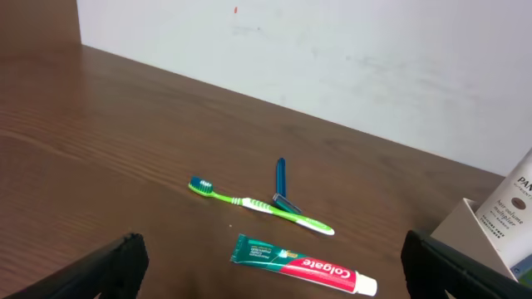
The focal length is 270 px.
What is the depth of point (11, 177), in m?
0.283
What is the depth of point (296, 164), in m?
0.437
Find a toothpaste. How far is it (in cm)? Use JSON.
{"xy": [255, 253], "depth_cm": 26.8}
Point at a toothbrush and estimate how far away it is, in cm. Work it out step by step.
Position in the image: (200, 186)
Opposite edges: (190, 182), (333, 234)
Size in pixels = √((333 - 190)² + (234 - 182)²) = 152 px
Real size ≈ 18.4 cm
Depth = focal length · real size / size in pixels = 270 · 18.4 / 152 = 32.7 cm
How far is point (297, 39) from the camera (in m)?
0.541
